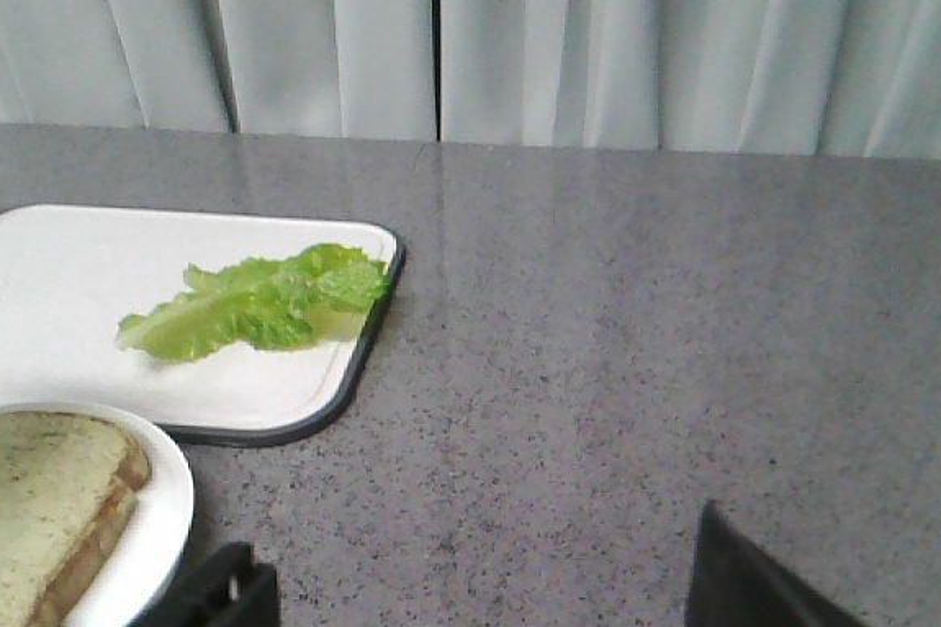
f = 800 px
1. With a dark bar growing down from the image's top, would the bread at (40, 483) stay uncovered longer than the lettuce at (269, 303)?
yes
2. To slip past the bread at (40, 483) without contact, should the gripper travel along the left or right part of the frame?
right
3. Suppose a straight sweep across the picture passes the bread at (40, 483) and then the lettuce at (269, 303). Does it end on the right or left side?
right
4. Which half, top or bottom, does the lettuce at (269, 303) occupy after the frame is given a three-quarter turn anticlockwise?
top
